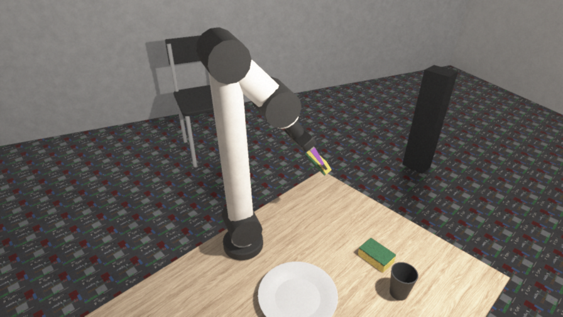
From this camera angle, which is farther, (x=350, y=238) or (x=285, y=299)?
(x=350, y=238)

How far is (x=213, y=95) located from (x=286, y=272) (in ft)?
2.03

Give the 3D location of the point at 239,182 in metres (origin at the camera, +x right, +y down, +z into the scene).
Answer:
(-0.126, 0.070, 1.087)

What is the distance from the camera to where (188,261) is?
1242mm

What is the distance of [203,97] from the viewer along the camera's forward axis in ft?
8.87

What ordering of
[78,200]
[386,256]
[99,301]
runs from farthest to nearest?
[78,200]
[99,301]
[386,256]

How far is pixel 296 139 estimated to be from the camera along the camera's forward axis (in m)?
1.12

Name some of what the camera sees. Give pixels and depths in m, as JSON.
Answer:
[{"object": "sponge", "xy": [318, 163], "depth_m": 1.195}, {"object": "cup", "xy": [403, 275], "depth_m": 1.138}, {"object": "plate", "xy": [297, 292], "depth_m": 1.139}]

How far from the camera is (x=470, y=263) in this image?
1.24 meters

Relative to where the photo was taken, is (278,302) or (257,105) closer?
(257,105)

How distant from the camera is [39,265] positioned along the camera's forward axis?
6.578 feet

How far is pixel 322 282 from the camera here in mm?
1158

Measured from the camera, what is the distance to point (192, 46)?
2.67 metres

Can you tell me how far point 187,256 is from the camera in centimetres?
125.7

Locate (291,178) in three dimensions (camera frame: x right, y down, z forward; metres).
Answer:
(0.071, 0.148, 2.650)

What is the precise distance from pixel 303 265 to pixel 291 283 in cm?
7.3

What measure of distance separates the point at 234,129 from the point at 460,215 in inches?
75.31

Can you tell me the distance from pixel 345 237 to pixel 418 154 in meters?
1.56
